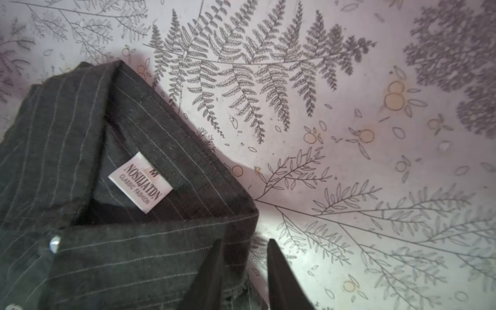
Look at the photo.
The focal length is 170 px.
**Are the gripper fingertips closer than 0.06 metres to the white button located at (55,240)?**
No

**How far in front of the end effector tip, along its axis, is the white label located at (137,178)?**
33 millimetres

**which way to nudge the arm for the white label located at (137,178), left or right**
Left

